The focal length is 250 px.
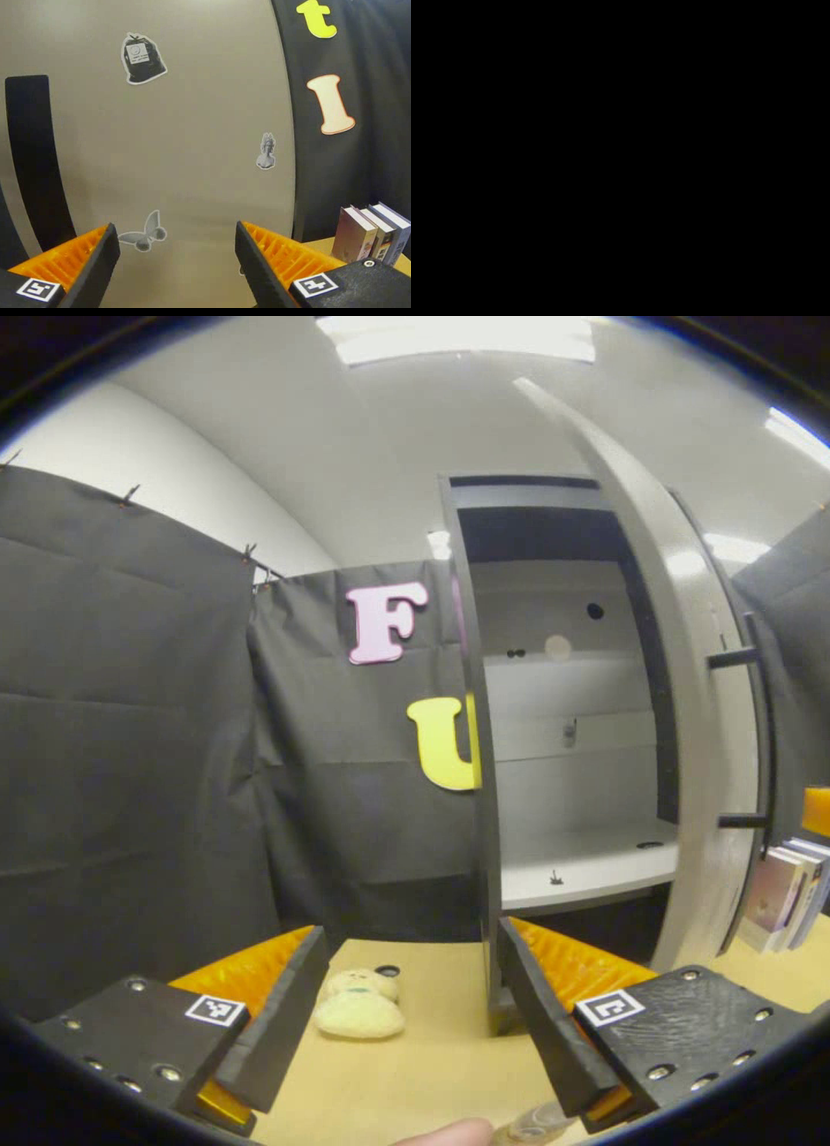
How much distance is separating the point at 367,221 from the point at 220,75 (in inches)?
19.46

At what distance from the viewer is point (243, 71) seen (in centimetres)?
31.0

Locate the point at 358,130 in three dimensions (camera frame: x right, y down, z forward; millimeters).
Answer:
(701, -87, 964)

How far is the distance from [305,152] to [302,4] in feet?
4.004

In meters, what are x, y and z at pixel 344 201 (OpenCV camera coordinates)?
(0.617, 0.261, 0.954)

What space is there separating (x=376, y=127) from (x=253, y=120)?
93.5 cm

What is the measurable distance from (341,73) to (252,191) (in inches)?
39.60

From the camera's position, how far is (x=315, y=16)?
1.047m

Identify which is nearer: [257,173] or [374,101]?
[257,173]

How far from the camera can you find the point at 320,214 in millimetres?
960

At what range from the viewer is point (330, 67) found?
101.8cm

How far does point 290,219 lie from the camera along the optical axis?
1.226 feet

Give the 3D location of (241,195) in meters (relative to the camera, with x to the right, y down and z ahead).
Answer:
(0.051, 0.067, 0.344)

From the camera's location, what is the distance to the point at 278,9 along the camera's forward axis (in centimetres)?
29.8

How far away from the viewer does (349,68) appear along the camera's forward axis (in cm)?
99.9

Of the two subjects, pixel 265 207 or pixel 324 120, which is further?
pixel 324 120

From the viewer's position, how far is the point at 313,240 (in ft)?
3.133

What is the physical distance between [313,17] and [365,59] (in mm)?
388

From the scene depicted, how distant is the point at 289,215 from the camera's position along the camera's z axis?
0.372 metres

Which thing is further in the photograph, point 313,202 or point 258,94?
point 313,202

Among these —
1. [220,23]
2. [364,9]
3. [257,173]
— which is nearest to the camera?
[220,23]

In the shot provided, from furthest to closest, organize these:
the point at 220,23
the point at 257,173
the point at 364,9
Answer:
the point at 364,9
the point at 257,173
the point at 220,23

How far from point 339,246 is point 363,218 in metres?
0.146
